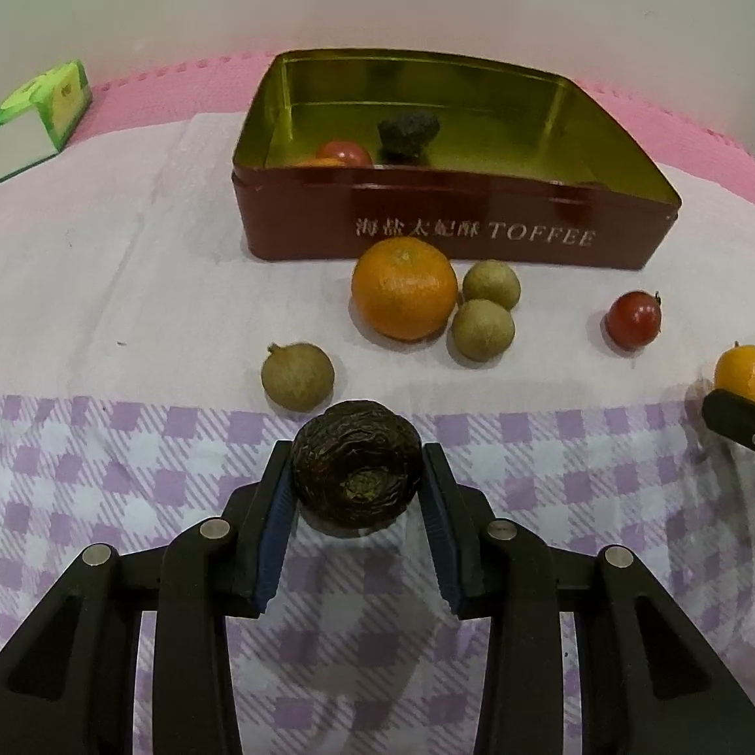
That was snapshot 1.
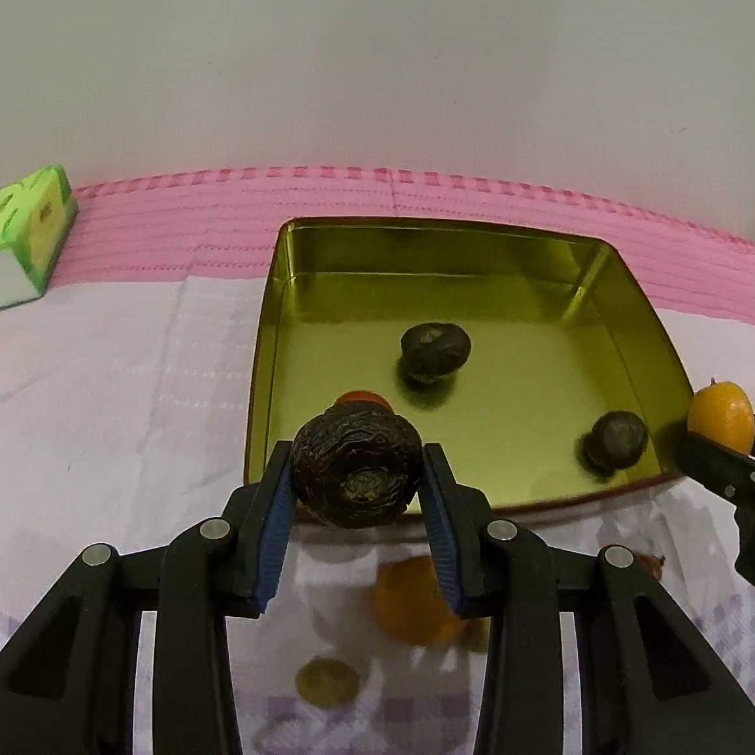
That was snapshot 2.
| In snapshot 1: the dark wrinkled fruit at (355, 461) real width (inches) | 1.4 |
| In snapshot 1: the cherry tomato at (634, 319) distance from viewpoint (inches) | 6.0 |
